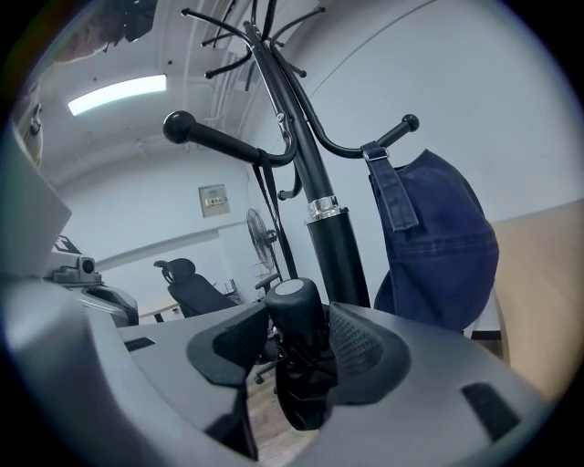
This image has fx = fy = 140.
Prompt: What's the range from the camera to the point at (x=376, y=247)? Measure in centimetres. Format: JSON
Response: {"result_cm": 91.2}

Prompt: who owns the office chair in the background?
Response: can't tell from the photo

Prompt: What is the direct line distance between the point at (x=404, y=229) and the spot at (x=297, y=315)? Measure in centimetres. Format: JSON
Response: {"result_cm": 10.1}

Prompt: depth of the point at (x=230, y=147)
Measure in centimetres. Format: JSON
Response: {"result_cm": 8.6}

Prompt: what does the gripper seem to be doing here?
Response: it looks like it's hanging something on a rack or taking it off.

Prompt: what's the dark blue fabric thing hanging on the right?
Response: a cap

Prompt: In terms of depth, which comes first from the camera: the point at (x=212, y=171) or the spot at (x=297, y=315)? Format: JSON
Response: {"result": "spot at (x=297, y=315)"}

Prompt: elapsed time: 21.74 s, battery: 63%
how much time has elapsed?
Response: 21.74 s

